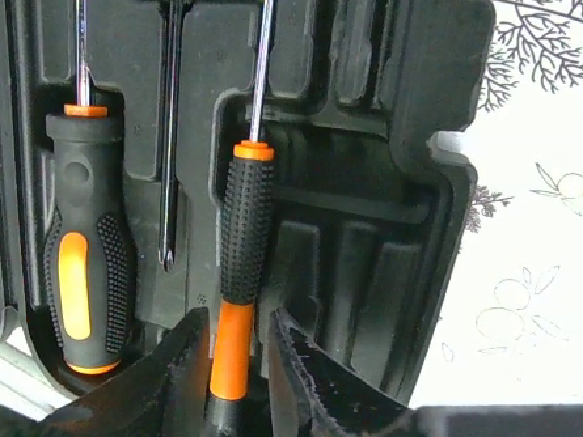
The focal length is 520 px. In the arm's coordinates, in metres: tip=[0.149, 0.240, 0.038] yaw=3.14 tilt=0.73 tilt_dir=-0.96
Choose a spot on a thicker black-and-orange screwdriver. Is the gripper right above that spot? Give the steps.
Thicker black-and-orange screwdriver: pixel (85, 251)
Going straight down, the gripper lands at: (248, 313)
Error right in the image ≈ -0.059 m
Error up in the image ≈ 0.013 m
Image right, in the arm's axes = (cos(yaw), sin(yaw)) = (cos(3.14), sin(3.14)) = (-1.000, 0.002)
Image up, in the arm's axes = (-sin(yaw), cos(yaw)) = (-0.002, -1.000)
Move = error right × image right + error up × image up = -0.059 × (-1.000, 0.002) + 0.013 × (-0.002, -1.000) = (0.059, -0.013) m
New position = tip + move = (0.149, 0.240) + (0.059, -0.013) = (0.208, 0.227) m
Length of the move = √(0.059² + (-0.013)²) = 0.060 m
Lined up (within 0.02 m)? 0.060 ≥ 0.02, so no
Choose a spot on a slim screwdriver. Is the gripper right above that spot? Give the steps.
Slim screwdriver: pixel (244, 219)
Going straight down, the gripper lands at: (248, 313)
Error right in the image ≈ 0.000 m
Error up in the image ≈ 0.029 m
Image right, in the arm's axes = (cos(yaw), sin(yaw)) = (cos(3.14), sin(3.14)) = (-1.000, 0.002)
Image up, in the arm's axes = (-sin(yaw), cos(yaw)) = (-0.002, -1.000)
Move = error right × image right + error up × image up = 0.000 × (-1.000, 0.002) + 0.029 × (-0.002, -1.000) = (0.000, -0.029) m
New position = tip + move = (0.149, 0.240) + (0.000, -0.029) = (0.149, 0.211) m
Length of the move = √(0.000² + (-0.029)²) = 0.029 m
Lined up (within 0.02 m)? 0.029 ≥ 0.02, so no
